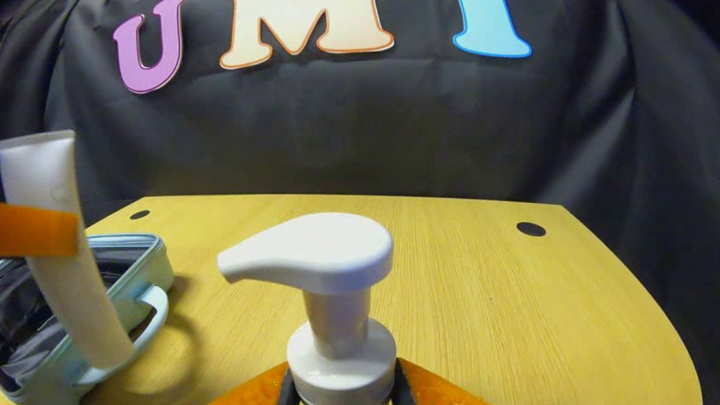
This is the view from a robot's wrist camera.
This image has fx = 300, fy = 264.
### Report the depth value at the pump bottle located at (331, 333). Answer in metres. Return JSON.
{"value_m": 0.089}

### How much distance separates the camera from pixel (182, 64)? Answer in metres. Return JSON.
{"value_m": 0.573}

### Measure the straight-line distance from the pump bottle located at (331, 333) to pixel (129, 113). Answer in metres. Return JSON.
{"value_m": 0.907}

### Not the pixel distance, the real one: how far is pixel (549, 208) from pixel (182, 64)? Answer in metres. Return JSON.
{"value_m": 0.970}

